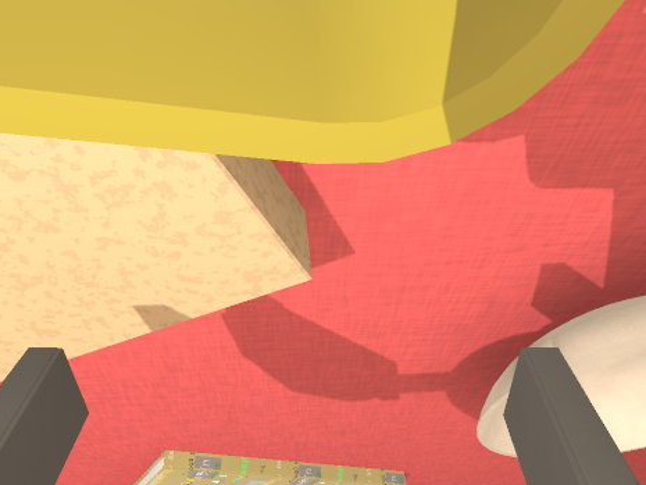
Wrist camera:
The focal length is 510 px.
**Question:** Checking: how far is the box at (107, 243) from my camera right now?
(A) 4.8 inches
(B) 1.4 inches
(C) 2.6 inches
**Answer:** (A) 4.8 inches

**Question:** which one closer to camera, the bowl at (605, 375) or point (585, 156)?
(A) point (585, 156)
(B) the bowl at (605, 375)
**Answer:** (A) point (585, 156)

**Question:** How far is it from the box at (107, 243) over to the bowl at (605, 375)?
(A) 6.6 inches
(B) 10.4 inches
**Answer:** (B) 10.4 inches

**Question:** Depth of point (375, 320) from the viewer?
(A) 8.5 inches
(B) 5.1 inches
**Answer:** (A) 8.5 inches

**Question:** What depth would a depth sensor at the camera report for point (199, 421)?
(A) 4.2 inches
(B) 11.1 inches
(C) 6.9 inches
**Answer:** (B) 11.1 inches

